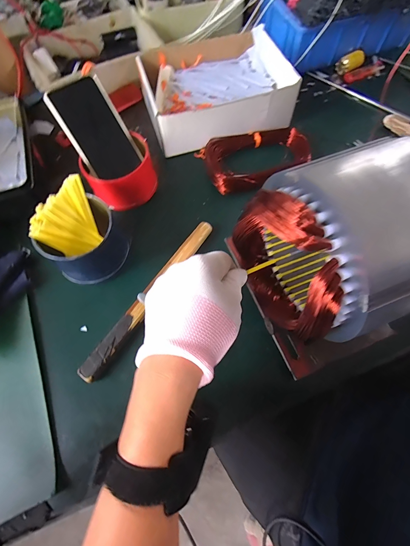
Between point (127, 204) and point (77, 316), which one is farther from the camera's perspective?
point (127, 204)

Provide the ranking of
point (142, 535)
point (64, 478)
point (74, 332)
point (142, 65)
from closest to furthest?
point (142, 535) < point (64, 478) < point (74, 332) < point (142, 65)

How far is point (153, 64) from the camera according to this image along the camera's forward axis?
1.578 ft

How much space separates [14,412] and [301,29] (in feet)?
2.462

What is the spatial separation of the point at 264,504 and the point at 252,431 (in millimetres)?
101

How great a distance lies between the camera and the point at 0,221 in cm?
37.7

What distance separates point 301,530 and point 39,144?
2.436 ft

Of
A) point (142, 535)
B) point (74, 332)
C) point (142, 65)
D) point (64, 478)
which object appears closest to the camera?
point (142, 535)

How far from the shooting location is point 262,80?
1.604 feet

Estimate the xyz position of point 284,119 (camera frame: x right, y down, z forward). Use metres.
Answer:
(0.142, -0.274, 0.475)

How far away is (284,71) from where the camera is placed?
0.456m

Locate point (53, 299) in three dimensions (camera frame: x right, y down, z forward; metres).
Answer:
(-0.209, 0.037, 0.368)

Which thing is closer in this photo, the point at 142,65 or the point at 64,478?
the point at 64,478

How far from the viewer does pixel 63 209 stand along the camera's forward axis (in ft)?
1.119

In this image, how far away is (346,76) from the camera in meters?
0.548

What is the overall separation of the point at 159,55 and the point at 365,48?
0.443 m

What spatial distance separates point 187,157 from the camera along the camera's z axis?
475 mm

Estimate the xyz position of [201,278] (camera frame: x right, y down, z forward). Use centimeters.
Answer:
(-0.3, 0.4, 21.6)

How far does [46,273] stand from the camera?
381 mm

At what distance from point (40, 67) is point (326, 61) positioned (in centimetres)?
58.9

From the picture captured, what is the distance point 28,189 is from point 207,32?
0.536m

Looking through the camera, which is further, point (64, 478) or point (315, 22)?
point (315, 22)

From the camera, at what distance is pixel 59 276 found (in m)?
0.381
